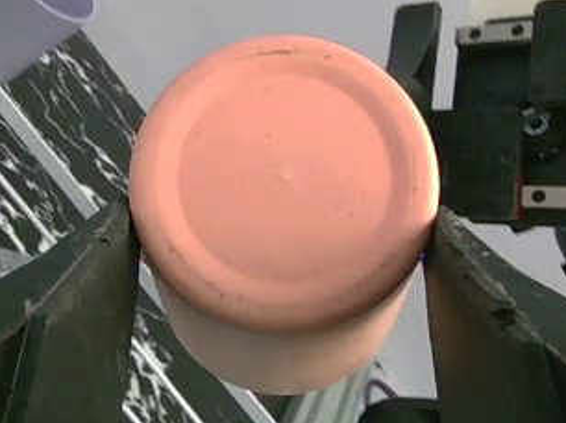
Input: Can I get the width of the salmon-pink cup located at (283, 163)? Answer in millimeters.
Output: Something like 57 millimeters.
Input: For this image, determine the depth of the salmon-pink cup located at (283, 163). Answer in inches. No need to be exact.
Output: Maybe 5 inches.
